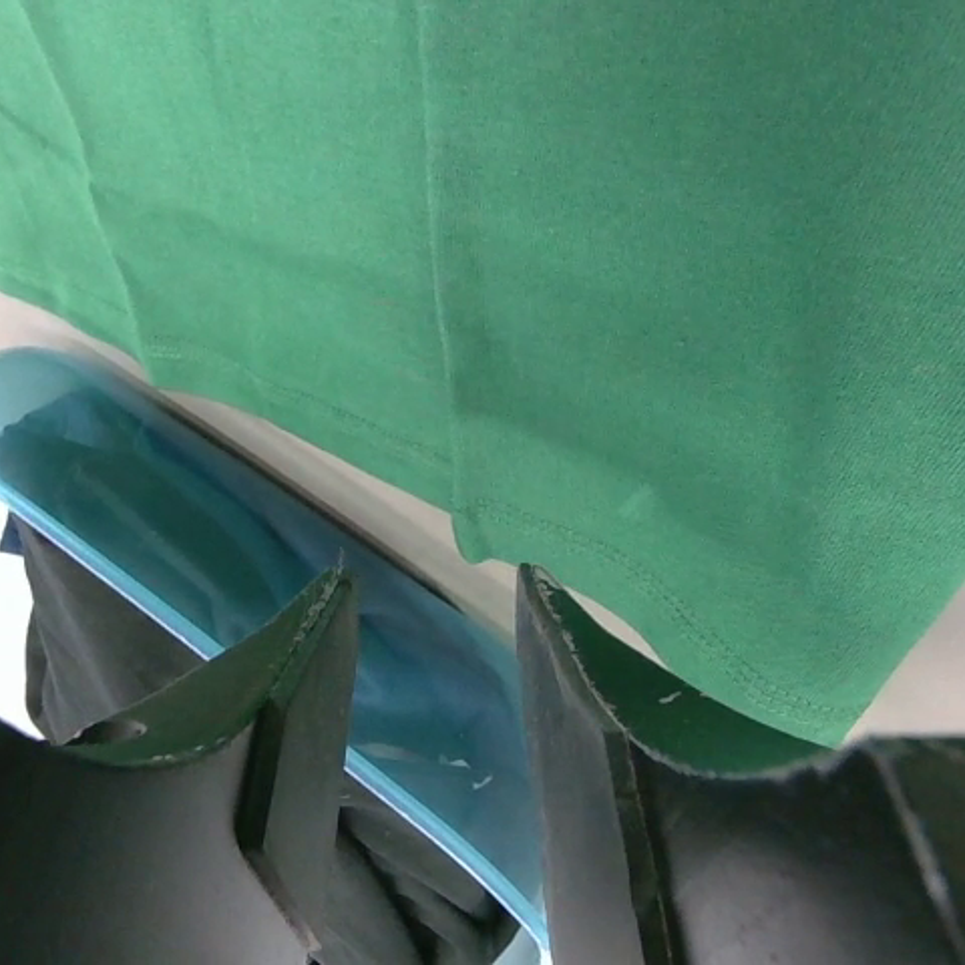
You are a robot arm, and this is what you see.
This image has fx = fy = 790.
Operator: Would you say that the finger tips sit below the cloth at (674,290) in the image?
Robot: yes
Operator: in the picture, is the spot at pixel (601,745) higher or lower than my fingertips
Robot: lower
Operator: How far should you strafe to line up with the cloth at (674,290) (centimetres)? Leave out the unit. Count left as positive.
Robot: -4.3
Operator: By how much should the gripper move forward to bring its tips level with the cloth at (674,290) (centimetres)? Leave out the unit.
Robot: 3.6
